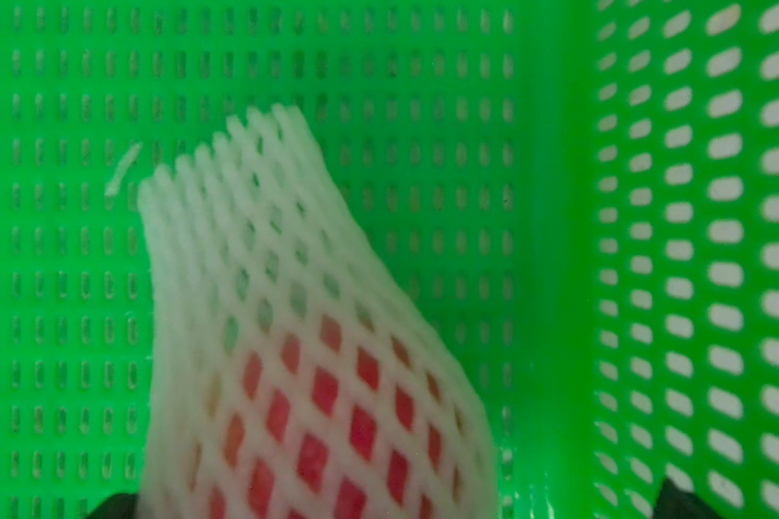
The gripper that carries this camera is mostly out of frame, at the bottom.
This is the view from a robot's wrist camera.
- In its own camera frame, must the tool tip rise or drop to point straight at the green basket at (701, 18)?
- up
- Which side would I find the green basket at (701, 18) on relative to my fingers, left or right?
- right
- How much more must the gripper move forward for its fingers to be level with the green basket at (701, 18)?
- 46mm
